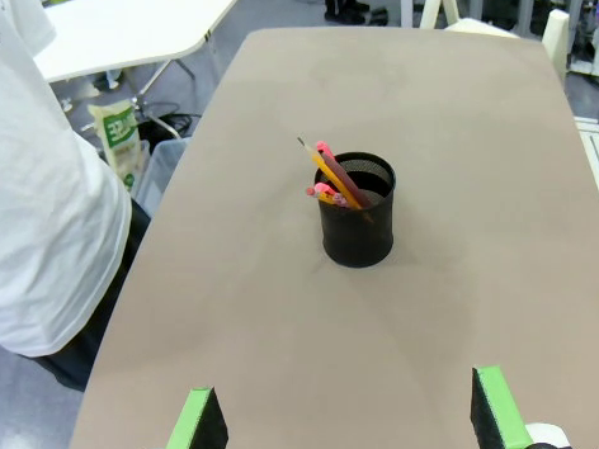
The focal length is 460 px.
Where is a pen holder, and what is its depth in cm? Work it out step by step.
Location: (358, 236)
Endpoints: (354, 267), (358, 153)
Size in the image = √((358 - 354)² + (267 - 153)²) = 114 px
Real size ≈ 12.5 cm
Depth = focal length · real size / size in the image = 460 · 12.5 / 114 = 50.4 cm
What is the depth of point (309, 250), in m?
0.538
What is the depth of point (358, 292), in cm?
50.0
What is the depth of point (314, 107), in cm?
69.7
